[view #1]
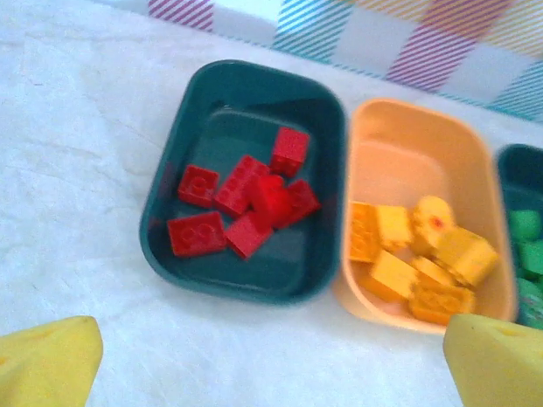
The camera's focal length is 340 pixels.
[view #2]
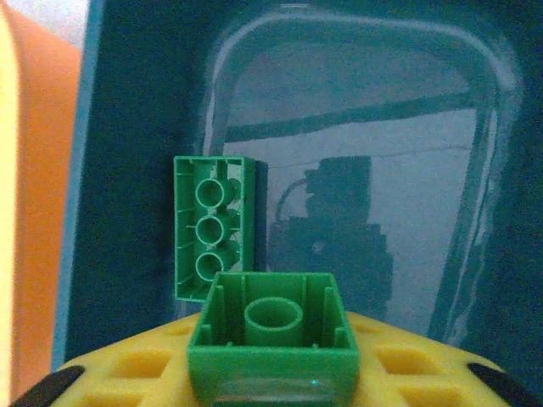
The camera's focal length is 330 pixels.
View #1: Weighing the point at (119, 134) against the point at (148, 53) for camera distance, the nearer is the point at (119, 134).
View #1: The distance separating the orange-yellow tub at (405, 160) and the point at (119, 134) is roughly 343 millimeters.
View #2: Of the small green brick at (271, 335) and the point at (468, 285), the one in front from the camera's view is the small green brick at (271, 335).
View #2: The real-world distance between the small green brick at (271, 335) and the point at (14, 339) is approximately 107 millimeters.
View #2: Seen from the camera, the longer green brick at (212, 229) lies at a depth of 149 millimeters.
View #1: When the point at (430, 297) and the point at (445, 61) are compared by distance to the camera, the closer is the point at (430, 297).
